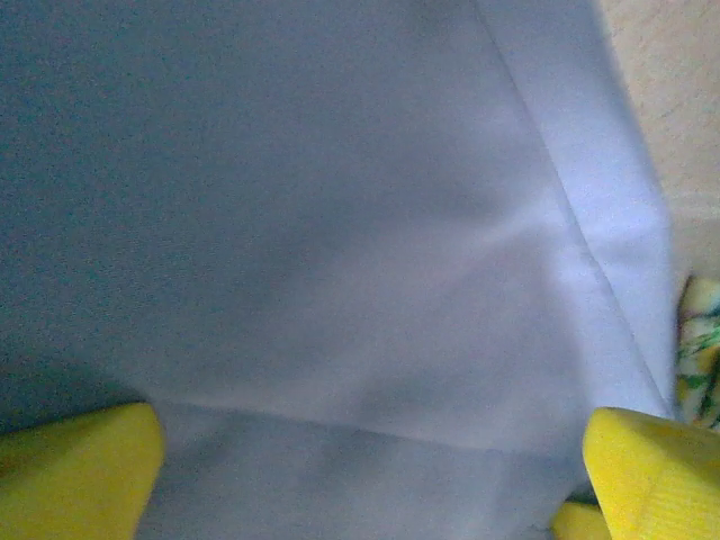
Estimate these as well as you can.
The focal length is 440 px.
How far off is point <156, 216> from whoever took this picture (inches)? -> 3.3 in from the camera.
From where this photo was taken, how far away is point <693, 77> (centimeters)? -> 24.7 cm from the camera.
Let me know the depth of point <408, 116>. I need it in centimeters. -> Somewhere near 11.9 cm.
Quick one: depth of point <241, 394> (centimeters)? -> 10.5 cm from the camera.
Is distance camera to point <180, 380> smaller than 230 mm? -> yes
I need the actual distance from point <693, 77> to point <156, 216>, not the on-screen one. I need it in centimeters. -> I get 29.8 cm.
